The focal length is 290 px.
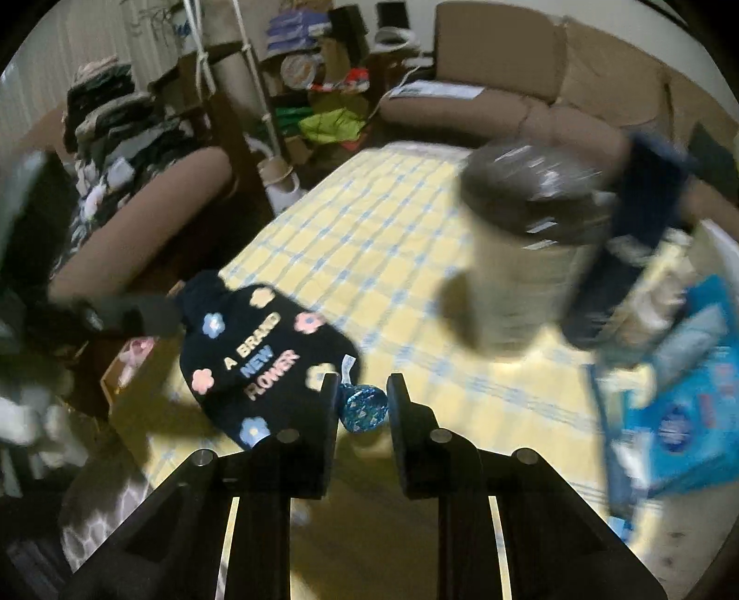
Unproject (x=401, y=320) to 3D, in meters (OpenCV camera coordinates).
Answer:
(0.025, 0.016, 0.222)

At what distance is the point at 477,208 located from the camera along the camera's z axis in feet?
0.373

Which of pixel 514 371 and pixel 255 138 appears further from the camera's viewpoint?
pixel 255 138

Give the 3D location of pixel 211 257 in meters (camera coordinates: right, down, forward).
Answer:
(-0.455, -0.125, 0.728)

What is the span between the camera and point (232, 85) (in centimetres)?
102.2

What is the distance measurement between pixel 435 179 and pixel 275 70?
5.108 feet

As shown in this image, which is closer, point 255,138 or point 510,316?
point 510,316

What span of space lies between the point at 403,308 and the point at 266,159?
3.401 feet

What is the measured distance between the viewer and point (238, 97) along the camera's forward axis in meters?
1.089

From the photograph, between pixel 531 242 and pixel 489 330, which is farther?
pixel 489 330

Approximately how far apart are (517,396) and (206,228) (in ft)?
2.626

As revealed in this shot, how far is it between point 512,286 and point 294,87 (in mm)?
1688

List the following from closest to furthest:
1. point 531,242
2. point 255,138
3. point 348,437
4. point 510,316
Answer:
point 531,242 < point 510,316 < point 348,437 < point 255,138

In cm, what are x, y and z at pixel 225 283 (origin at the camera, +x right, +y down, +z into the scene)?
(-13.9, -1.7, 25.1)

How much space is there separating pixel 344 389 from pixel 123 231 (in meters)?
0.689

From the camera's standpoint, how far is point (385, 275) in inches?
10.10

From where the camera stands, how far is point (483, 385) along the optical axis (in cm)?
17.9

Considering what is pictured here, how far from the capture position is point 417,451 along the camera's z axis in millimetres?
73

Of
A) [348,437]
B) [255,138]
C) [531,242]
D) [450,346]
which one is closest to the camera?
[531,242]

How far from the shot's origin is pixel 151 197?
0.522 m

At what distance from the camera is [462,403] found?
0.567 feet

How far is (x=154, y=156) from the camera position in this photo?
54.9 centimetres

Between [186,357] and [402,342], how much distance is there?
0.176 metres
